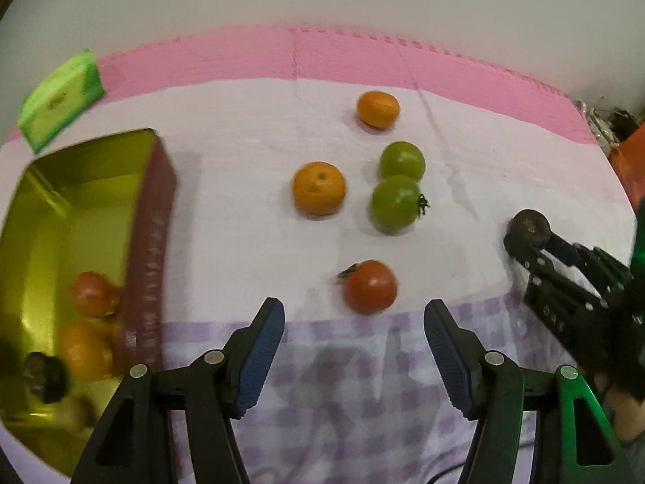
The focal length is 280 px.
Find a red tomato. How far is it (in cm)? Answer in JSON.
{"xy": [370, 287], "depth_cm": 15.1}
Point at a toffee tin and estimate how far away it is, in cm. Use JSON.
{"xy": [148, 241], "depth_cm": 12.9}
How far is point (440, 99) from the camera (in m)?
0.296
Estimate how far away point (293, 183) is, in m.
0.178
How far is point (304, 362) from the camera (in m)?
0.146
